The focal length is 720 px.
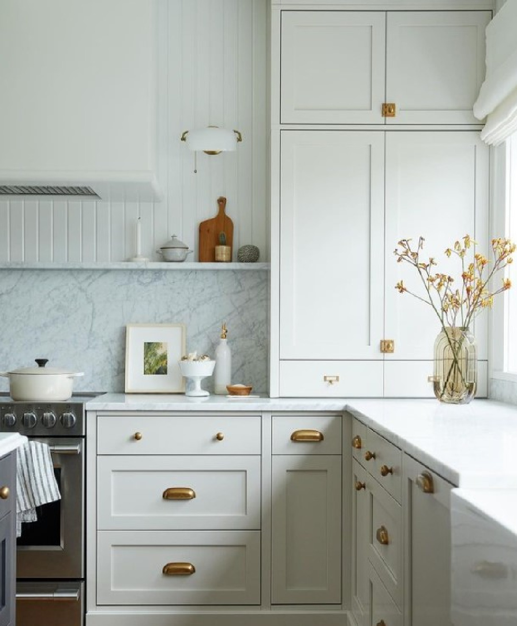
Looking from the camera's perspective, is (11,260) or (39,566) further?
(11,260)

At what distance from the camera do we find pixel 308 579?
2896 millimetres

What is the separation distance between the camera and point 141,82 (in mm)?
3014

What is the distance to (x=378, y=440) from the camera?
7.56ft

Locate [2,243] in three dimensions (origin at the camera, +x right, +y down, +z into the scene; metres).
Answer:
(-1.23, -0.34, 3.46)

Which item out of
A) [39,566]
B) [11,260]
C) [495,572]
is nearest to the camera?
[495,572]

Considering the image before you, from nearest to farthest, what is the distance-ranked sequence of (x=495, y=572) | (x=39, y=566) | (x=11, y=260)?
(x=495, y=572), (x=39, y=566), (x=11, y=260)

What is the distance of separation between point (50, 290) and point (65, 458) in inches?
37.8

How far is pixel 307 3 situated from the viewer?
311 cm

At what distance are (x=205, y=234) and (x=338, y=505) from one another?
142 cm

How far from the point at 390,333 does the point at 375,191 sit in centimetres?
62

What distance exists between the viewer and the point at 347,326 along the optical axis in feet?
10.2

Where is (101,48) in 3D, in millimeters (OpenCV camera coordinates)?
(-659, -1111, 3012)

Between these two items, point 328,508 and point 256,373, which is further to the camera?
point 256,373

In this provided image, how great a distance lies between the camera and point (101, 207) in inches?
137

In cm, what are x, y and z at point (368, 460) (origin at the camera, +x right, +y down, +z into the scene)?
(37, 50, 244)

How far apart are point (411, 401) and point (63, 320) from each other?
5.52 ft

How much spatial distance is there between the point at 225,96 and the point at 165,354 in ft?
4.22

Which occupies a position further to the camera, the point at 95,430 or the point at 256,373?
the point at 256,373

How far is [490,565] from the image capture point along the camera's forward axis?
1186 millimetres

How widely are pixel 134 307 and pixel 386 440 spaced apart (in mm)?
1696

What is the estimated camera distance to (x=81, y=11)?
3.00 metres

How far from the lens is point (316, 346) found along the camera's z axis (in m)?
3.12
